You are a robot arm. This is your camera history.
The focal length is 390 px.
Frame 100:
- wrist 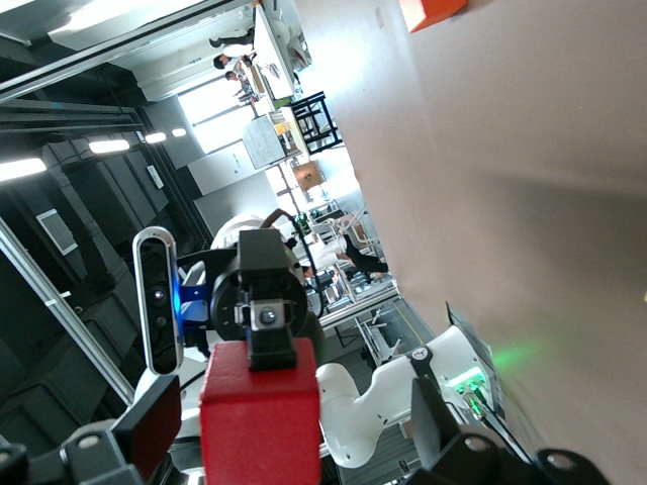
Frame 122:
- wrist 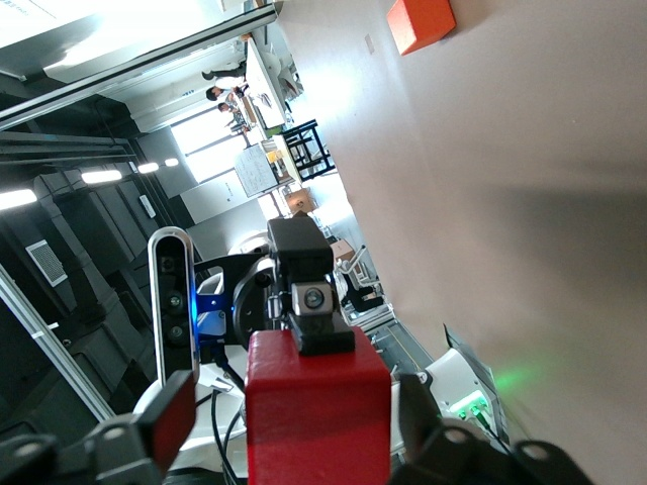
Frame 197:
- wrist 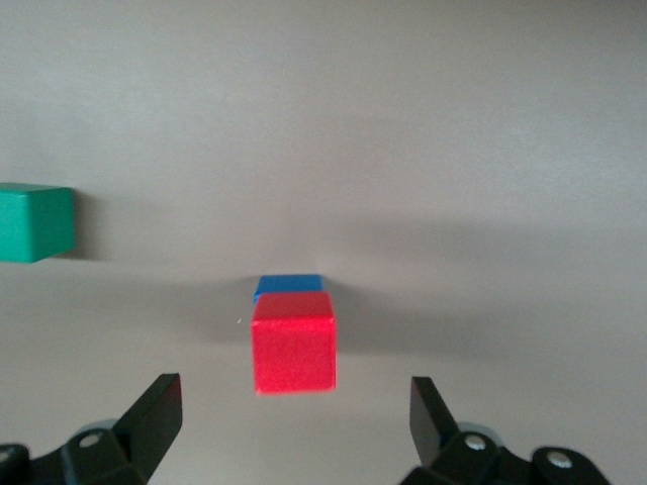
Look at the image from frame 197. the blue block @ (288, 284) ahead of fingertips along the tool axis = 136 mm
